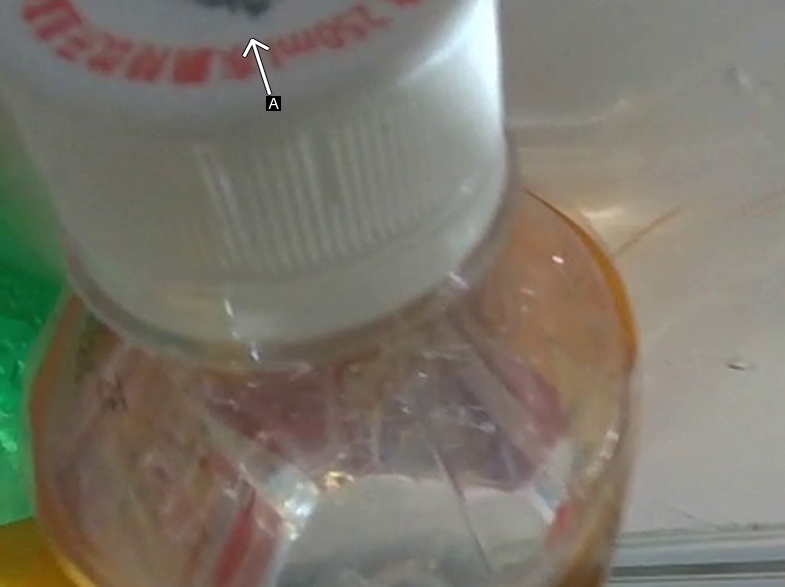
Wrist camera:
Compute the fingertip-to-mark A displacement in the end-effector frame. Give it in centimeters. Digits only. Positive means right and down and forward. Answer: [-1, -6, -3]
